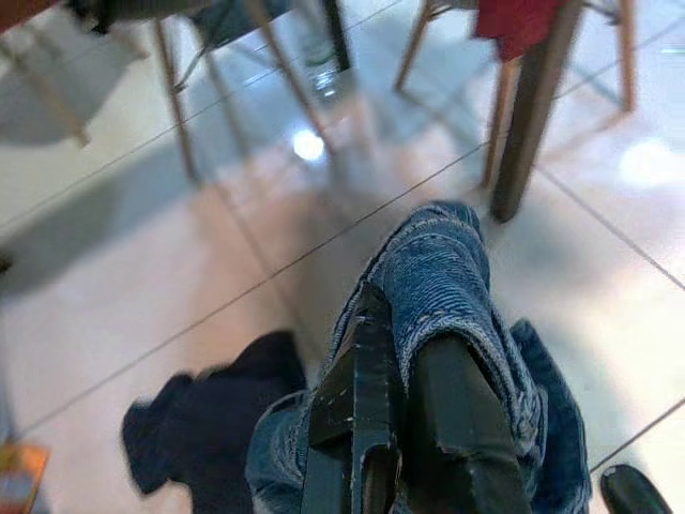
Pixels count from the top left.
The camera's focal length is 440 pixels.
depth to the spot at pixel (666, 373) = 0.658 meters
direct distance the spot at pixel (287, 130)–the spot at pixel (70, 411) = 0.724 meters
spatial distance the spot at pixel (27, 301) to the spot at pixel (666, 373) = 1.187 meters
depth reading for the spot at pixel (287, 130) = 0.998 meters
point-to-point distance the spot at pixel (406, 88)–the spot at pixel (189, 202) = 0.554 meters
